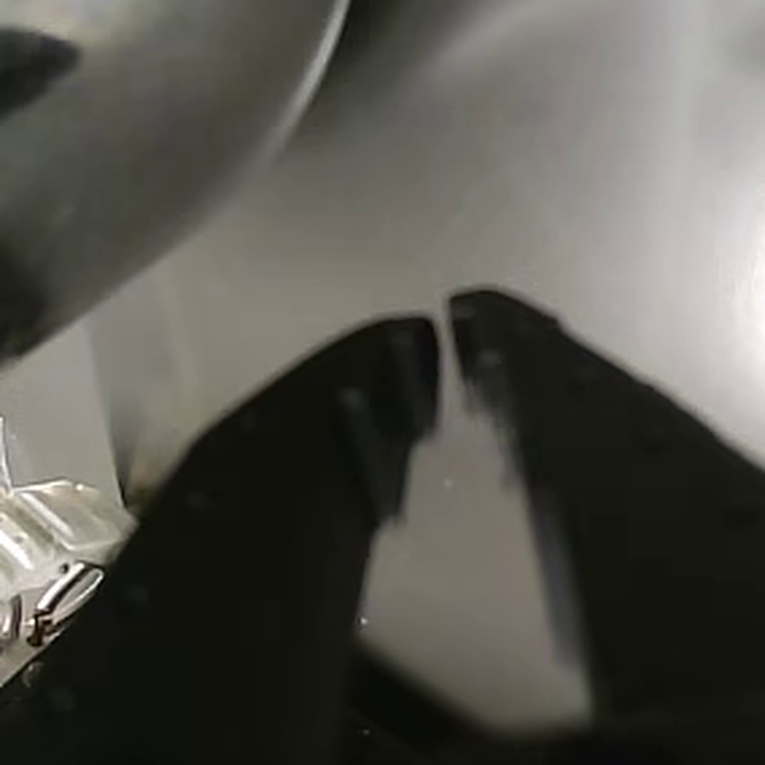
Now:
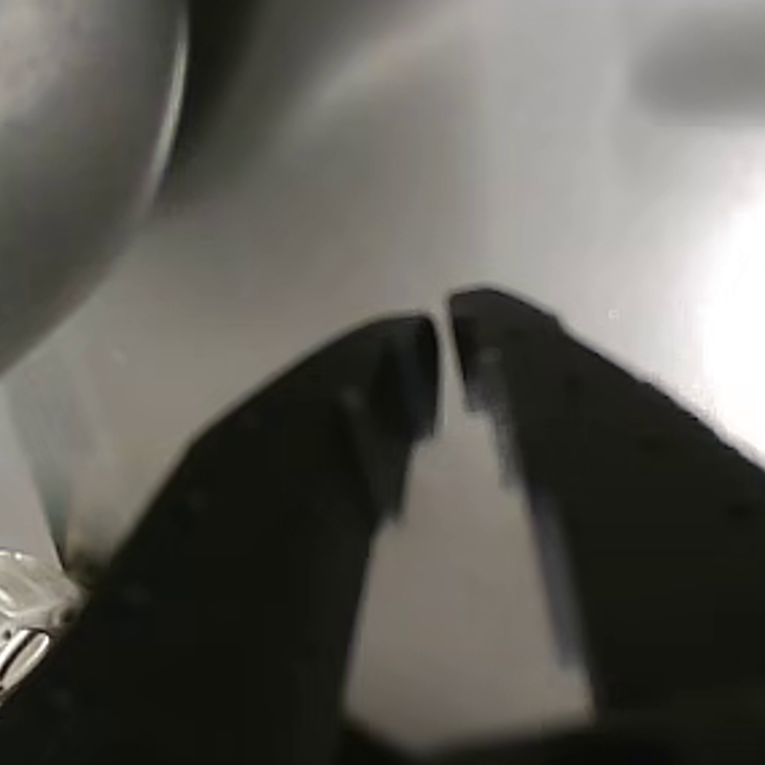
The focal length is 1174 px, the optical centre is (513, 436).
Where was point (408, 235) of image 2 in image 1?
[561, 180]
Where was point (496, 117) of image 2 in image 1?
[675, 65]
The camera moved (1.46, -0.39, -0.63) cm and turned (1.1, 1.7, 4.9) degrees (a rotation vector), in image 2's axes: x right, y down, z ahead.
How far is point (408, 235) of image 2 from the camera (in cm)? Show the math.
In image 1: (561, 180)
Lens distortion: small
With the camera's turn undone = (561, 180) rotated by (-1.1, -1.7, -4.9) degrees = (505, 202)
Disparity in x = 505 - 408 = 97 px
Pixels from centre = 505 - 513 = -8 px
Depth = (focal length * move right - pixels from centre * move ahead) / disparity = (1174 * 1.46 - (-8) * (-0.63)) / 97 = (1714.04 - 5.04) / 97 = 1709 / 97 = 17.6 cm
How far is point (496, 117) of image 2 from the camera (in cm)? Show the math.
In image 1: (675, 65)
Lens distortion: too large to triangulate
Estimated depth ≈ 14.9 cm
